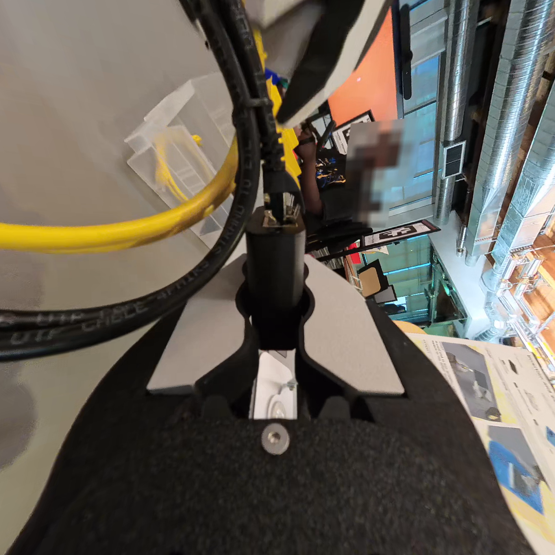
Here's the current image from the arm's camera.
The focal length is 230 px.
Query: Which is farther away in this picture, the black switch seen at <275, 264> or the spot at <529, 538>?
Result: the spot at <529, 538>
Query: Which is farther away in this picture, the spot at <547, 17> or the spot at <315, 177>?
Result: the spot at <547, 17>
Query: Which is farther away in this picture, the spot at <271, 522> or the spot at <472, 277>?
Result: the spot at <472, 277>
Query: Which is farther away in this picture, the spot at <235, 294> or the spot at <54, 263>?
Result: the spot at <54, 263>
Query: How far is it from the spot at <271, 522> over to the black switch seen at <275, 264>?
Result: 6.1 centimetres
